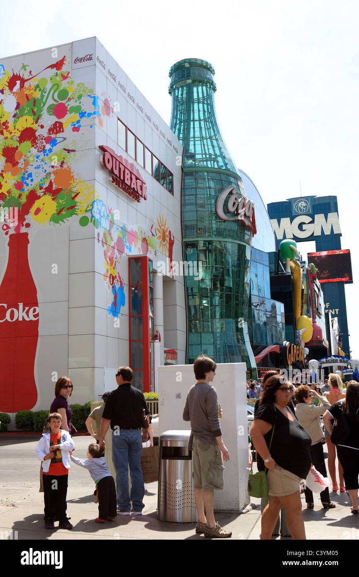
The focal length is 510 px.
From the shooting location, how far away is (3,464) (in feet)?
40.2

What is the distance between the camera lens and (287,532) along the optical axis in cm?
565

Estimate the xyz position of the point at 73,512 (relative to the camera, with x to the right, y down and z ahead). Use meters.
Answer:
(-1.44, 3.04, 6.98)

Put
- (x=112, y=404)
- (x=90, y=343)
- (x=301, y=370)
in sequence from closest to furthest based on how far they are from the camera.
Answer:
1. (x=112, y=404)
2. (x=90, y=343)
3. (x=301, y=370)

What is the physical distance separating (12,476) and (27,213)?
1452 cm

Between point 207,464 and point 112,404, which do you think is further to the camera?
point 112,404

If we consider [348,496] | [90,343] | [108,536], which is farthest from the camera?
[90,343]

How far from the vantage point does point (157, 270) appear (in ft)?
93.2

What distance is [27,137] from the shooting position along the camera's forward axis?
23.3 meters

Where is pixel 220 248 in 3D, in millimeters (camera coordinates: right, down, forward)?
(2701, -2618, 34031)

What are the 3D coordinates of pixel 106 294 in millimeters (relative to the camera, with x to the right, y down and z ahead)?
(-3175, 243, 22328)

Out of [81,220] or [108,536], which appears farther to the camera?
[81,220]

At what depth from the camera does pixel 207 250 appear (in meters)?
33.7

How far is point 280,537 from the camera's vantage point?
5.63 meters

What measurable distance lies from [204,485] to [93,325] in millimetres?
15785

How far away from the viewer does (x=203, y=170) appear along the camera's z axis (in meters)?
34.7

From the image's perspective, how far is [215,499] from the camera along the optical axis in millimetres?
6938

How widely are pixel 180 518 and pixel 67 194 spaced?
17.9 metres

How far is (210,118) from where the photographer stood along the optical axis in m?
38.3

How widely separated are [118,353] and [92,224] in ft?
19.2

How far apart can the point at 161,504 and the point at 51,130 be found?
19983 mm

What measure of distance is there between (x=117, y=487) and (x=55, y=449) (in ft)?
3.69

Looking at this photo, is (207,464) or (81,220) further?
(81,220)
